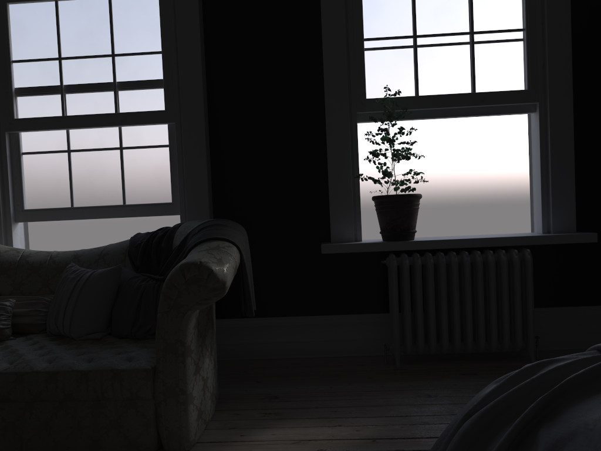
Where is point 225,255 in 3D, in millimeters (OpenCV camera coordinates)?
(-386, 101, 2663)

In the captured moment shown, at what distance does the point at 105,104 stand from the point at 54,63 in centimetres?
53

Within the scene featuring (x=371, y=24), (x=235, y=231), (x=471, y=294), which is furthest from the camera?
(x=371, y=24)

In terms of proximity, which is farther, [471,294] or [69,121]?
[69,121]

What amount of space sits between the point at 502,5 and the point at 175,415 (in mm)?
3639

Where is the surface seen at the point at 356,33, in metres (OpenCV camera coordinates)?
(0.43, -1.54, 3.96)

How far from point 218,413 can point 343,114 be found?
90.7 inches

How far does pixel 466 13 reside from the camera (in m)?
3.93

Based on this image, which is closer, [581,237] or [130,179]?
[581,237]

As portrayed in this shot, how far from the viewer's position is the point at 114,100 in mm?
4093

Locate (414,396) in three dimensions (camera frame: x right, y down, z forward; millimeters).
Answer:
(694, 978, 3179)

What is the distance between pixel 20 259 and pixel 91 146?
107 centimetres

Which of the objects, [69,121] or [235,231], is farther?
[69,121]

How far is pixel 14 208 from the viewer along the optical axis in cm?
420

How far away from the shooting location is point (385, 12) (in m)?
3.96

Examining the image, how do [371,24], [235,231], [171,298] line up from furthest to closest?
[371,24], [235,231], [171,298]

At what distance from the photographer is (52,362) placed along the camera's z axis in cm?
271

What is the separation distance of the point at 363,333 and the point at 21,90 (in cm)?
333

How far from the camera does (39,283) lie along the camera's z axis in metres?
3.54

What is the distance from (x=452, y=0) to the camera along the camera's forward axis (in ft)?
12.9

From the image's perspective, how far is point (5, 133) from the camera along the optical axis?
13.5 ft

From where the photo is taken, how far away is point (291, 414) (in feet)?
9.75

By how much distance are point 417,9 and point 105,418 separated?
11.4 ft
